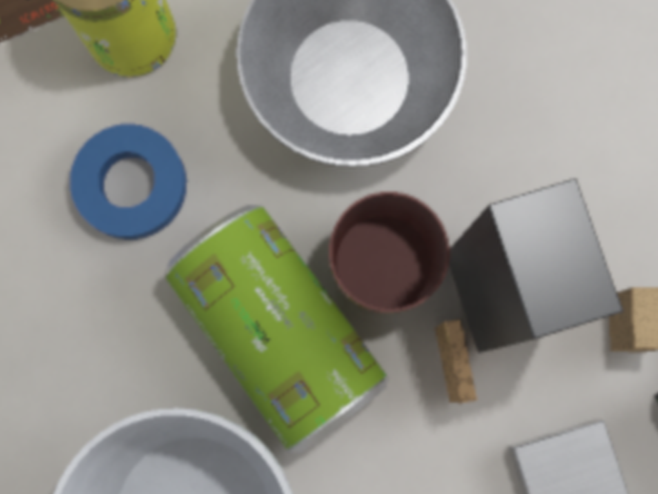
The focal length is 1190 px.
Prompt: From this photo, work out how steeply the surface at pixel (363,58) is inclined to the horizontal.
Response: 0°

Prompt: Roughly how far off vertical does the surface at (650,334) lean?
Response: 89°

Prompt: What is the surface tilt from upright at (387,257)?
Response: 90°

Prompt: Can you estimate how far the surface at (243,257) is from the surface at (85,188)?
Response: 4.4in

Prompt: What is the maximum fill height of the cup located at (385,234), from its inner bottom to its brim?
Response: 2.3in

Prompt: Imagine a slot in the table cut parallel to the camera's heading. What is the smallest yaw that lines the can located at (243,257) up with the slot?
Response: 39°

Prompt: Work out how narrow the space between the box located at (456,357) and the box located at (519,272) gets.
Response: 0.4in

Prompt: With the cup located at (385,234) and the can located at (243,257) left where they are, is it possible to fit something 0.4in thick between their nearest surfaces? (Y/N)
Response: N

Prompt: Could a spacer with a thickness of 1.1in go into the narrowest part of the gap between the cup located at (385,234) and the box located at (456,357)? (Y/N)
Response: N

